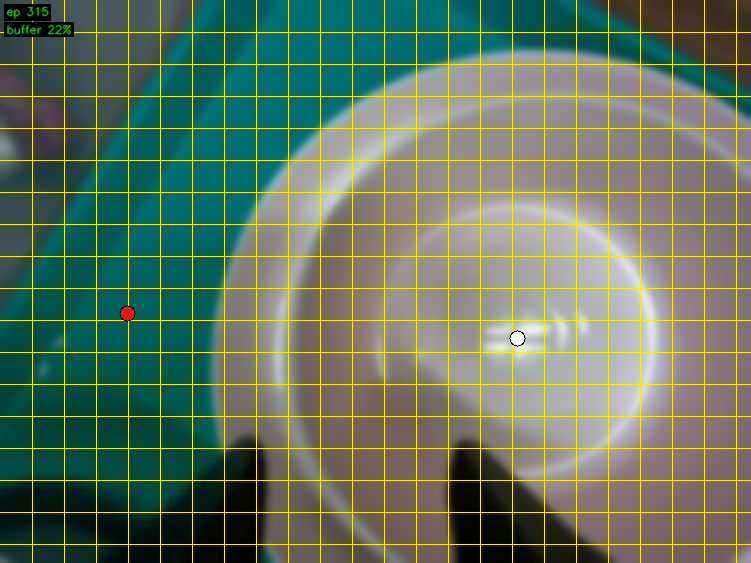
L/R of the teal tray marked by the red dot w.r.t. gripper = Left
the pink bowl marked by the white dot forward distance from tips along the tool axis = 3 inches
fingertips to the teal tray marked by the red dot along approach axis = 4 inches
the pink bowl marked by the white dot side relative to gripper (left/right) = Right
